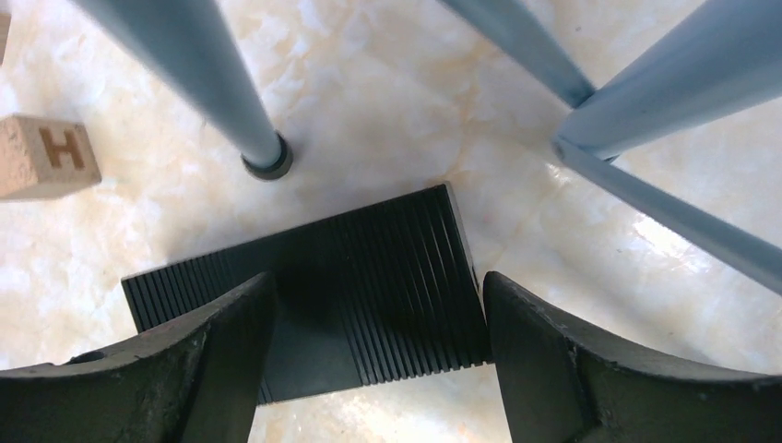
Question: Estimate from the photo: is the black ribbed block near <381, 323> within 0.05 m of the gripper's fingertips in a straight line? (Y/N)
Answer: Y

Question: Determine if the wooden block near <47, 159> sits right or left of the black ribbed block near <381, 323> in the picture.
Answer: Left

Question: On the screen, which way vertically is the wooden block near <47, 159> from the black ribbed block near <381, 323>? Up or down?
Answer: Up

